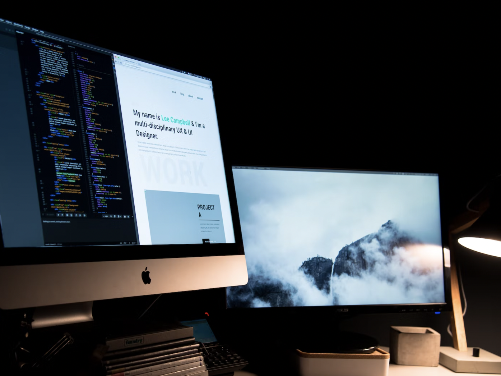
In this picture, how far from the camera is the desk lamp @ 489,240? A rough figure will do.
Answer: ~168 centimeters.
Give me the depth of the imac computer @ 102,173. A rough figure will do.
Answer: ~117 centimeters.
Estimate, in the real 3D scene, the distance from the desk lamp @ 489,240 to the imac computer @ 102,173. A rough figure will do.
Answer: ~104 centimeters.
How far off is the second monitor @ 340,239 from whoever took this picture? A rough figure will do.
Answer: ~164 centimeters.
